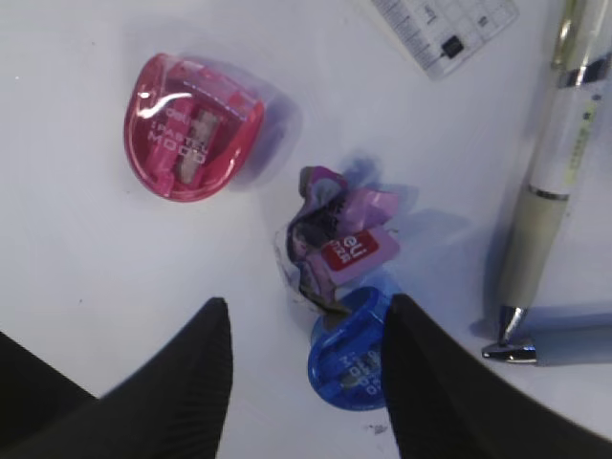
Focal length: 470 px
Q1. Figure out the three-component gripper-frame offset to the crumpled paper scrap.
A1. 0.8 cm to the right, 0.8 cm up and 1.9 cm forward, gripper frame.

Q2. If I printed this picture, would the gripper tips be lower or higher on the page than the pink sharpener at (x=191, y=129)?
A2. In the picture, the gripper tips appear lower than the pink sharpener at (x=191, y=129).

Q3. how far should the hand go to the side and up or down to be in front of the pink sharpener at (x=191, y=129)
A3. Just 3.2 cm to the left and 3.8 cm up.

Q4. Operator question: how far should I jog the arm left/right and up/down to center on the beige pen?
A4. Shift 7.6 cm to the right and 2.6 cm up.

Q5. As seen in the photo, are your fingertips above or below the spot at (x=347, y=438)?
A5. In the photo, the fingertips are above the spot at (x=347, y=438).

